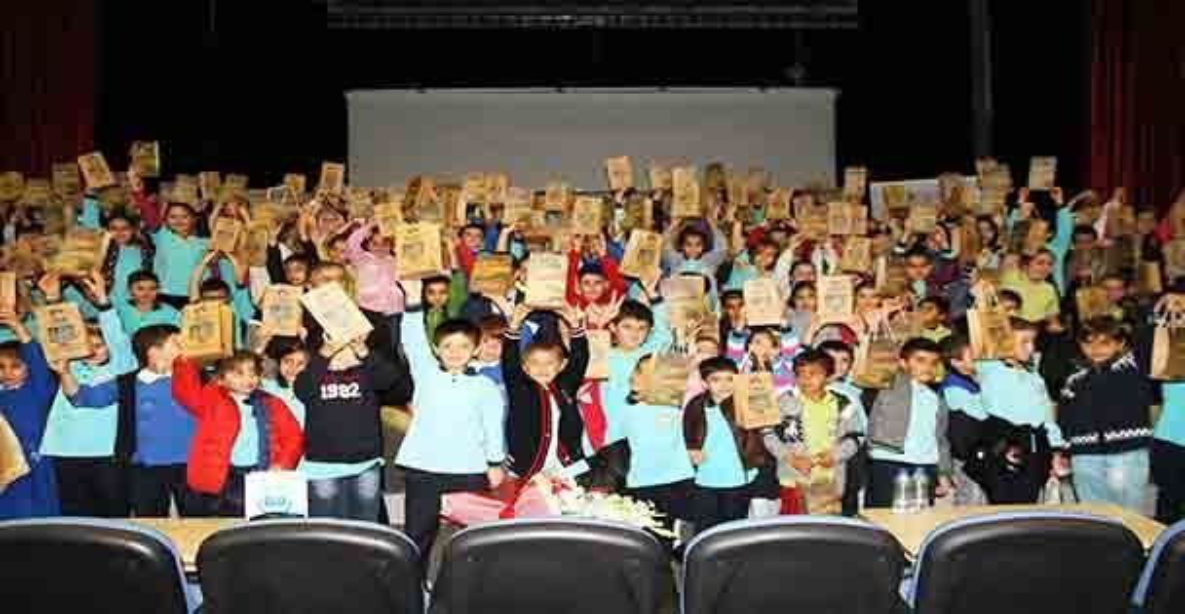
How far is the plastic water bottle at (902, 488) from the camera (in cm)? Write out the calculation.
Edge pixels: (904, 469), (899, 512)
Real span ≈ 16.5 cm
Apparent span = √((904 − 899)² + (512 − 469)²) = 43 px
Focal length ≈ 1240 px
Depth = focal length × real span / apparent span = 1240 × 16.5 / 43 = 475.8 cm
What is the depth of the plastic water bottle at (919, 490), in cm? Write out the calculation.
Edge pixels: (919, 466), (919, 509)
Real span ≈ 16.3 cm
Apparent span = 509 − 466 = 43 px
Depth = focal length × real span / apparent span = 1240 × 16.3 / 43 = 470.0 cm
